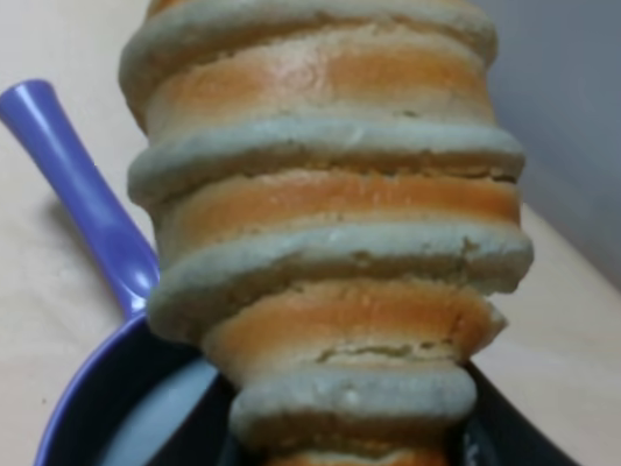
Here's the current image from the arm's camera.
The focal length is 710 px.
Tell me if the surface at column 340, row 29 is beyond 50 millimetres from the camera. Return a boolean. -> True
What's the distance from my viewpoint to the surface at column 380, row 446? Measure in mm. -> 81
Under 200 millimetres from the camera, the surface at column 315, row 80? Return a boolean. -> True
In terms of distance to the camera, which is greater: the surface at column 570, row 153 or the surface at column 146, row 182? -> surface at column 570, row 153
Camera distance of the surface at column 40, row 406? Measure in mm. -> 259
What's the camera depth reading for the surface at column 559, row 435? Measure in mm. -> 265
